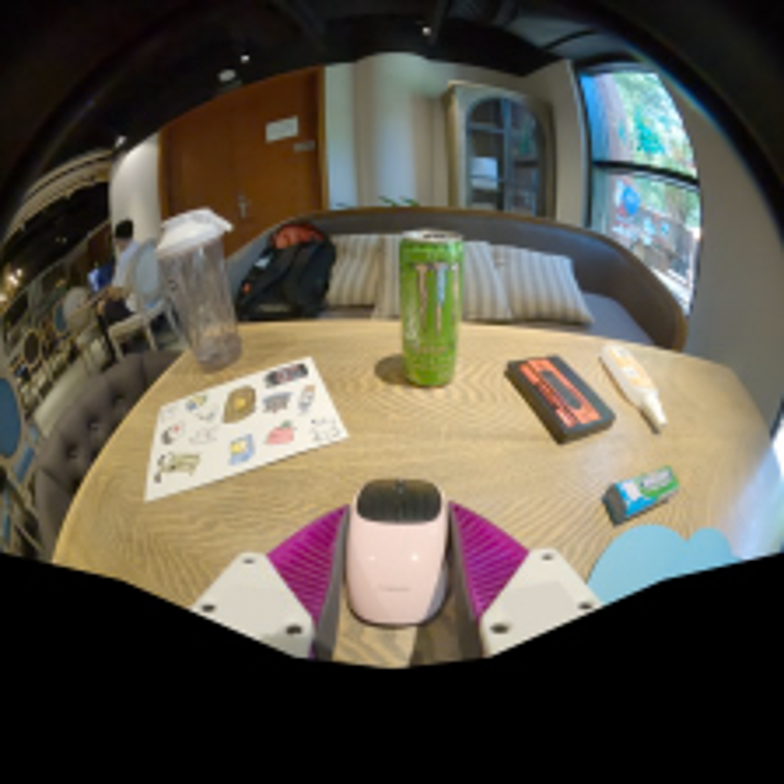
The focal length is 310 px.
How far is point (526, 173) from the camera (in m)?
1.78
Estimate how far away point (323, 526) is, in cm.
12.1
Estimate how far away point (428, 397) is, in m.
0.31
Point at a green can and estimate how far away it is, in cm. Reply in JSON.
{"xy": [432, 260], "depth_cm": 23.8}
